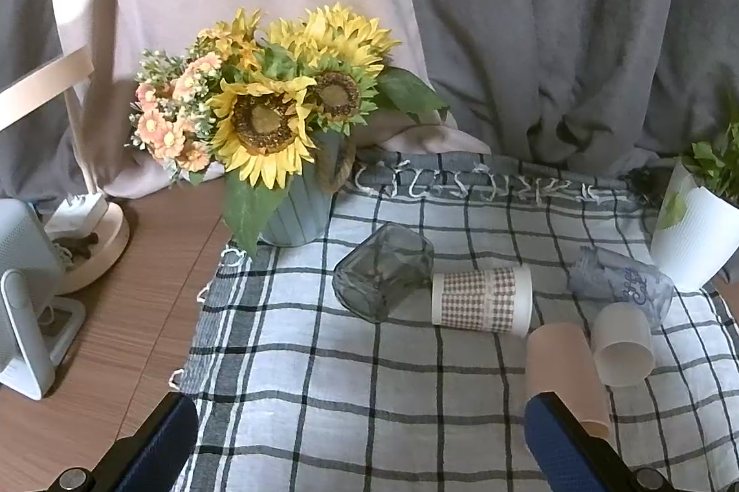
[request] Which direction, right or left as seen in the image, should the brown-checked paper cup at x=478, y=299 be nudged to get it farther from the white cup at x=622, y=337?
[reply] left
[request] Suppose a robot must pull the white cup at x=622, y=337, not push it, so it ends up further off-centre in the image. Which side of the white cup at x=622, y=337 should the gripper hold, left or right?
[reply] right
